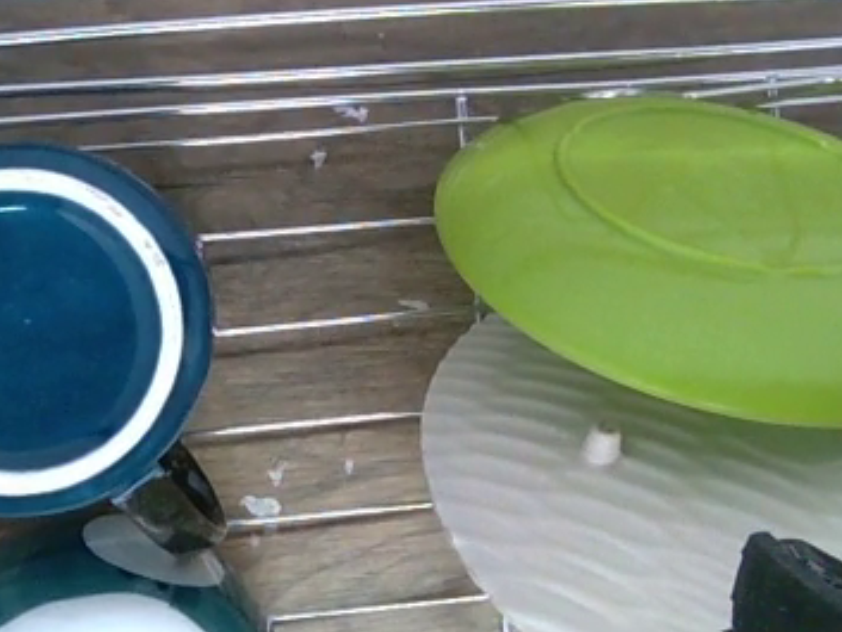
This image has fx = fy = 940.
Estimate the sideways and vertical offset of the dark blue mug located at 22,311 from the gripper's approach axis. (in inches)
The gripper should go 2.3 inches to the left and 0.9 inches down.
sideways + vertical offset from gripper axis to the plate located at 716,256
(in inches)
The sideways and vertical offset from the gripper's axis to the plate located at 716,256 is 4.1 inches to the right and 1.0 inches down.
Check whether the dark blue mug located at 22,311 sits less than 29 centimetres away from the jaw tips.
Yep.
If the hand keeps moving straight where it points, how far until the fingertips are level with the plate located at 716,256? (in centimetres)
13.7 centimetres more.
